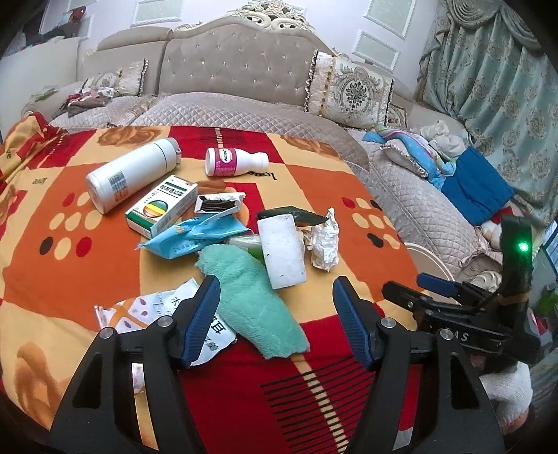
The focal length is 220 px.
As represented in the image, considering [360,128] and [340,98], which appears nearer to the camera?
[340,98]

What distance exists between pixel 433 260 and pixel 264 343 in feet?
1.761

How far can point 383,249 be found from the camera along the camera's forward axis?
0.324 meters

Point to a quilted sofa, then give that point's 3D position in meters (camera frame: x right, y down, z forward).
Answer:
[244,105], at (-0.186, -0.724, 1.112)

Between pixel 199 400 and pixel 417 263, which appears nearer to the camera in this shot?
pixel 199 400

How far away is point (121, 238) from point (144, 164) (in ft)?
0.379

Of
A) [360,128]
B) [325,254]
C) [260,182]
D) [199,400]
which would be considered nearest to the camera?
[199,400]

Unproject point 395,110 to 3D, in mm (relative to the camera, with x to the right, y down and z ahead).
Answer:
(1092, -1077, 1527)

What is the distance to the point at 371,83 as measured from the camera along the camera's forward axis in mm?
1220

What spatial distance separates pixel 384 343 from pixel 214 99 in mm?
1400

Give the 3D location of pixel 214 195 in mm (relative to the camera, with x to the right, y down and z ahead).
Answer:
(-59, -32, 199)

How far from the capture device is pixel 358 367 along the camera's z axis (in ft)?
0.596

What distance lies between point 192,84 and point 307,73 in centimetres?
82.7

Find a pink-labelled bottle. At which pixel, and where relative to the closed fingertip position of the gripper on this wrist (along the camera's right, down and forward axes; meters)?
[234,162], offset (-0.070, -0.143, 0.211)

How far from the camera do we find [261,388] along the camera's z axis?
153mm

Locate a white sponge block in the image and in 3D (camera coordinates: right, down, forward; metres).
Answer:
(283, 251), at (0.005, 0.018, 0.166)

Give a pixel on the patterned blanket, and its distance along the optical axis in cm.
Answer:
[349, 224], 35.0 cm

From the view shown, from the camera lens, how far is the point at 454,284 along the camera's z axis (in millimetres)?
177

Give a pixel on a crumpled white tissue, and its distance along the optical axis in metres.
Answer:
(324, 244), 0.234 metres

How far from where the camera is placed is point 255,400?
0.468 ft

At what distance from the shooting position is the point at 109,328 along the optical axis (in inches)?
2.47

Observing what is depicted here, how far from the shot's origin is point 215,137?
475 mm

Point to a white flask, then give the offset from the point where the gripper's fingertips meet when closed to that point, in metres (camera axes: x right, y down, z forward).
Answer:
[133, 173], offset (-0.204, -0.113, 0.120)
